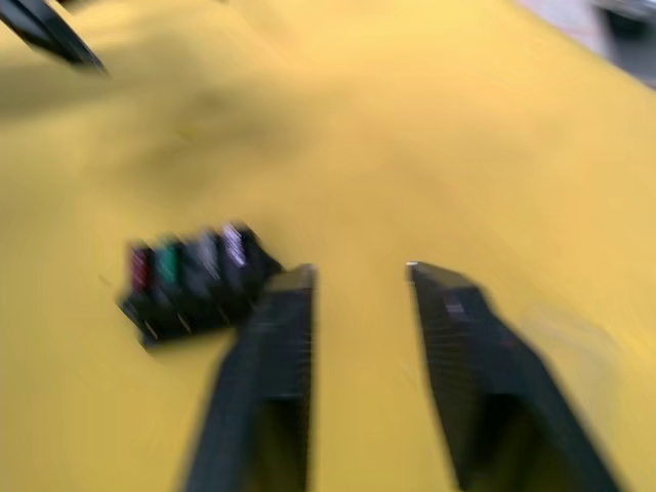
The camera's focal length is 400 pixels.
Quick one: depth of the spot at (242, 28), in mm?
Its depth is about 367 mm.

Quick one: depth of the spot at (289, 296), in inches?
I'd estimate 3 in.

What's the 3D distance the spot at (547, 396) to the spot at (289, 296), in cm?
About 5 cm, straight-line.

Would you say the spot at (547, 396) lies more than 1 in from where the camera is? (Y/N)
Y

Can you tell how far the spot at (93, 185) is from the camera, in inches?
10 in or so.

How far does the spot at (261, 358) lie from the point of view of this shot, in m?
Roughly 0.06 m.

